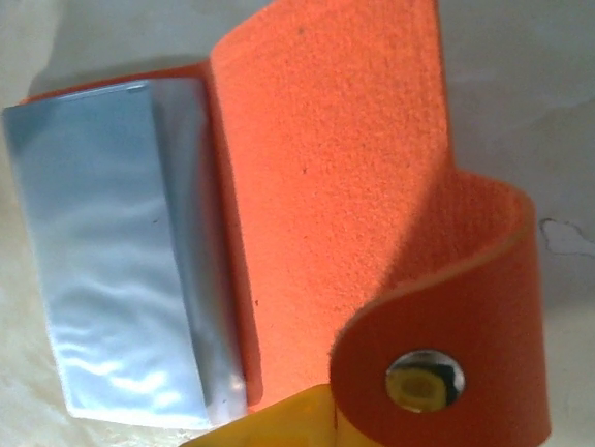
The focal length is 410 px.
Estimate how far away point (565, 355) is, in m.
0.093
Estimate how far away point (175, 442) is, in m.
0.144
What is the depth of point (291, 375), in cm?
10.8
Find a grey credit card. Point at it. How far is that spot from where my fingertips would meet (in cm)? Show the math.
Where the fingertips would meet: pixel (333, 406), depth ~ 9.3 cm
Grey credit card: pixel (114, 160), depth ~ 10.7 cm
Forward = object depth - fingertip depth = 10.7 - 9.3 = 1.4 cm
Right of the fingertips ~ -5.8 cm
Down from the fingertips ~ -6.0 cm
Distance = sqrt(forward**2 + right**2 + down**2) = sqrt(1.4**2 + (-5.8)**2 + (-6.0)**2) = 8.5 cm
